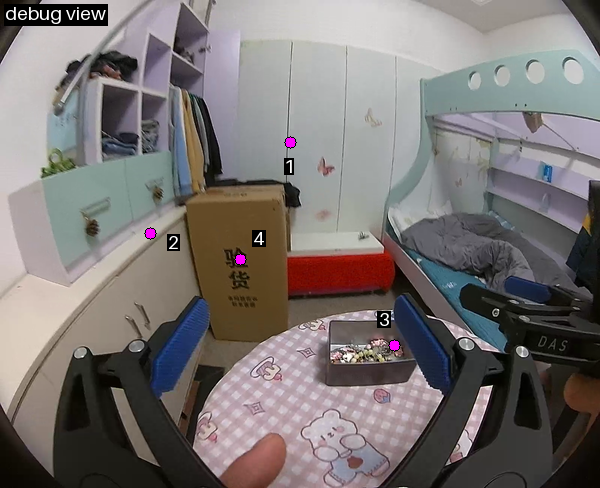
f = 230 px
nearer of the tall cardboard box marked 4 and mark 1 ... the tall cardboard box marked 4
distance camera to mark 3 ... 15 inches
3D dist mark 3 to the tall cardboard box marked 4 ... 32 inches
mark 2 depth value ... 29 inches
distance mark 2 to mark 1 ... 44 inches
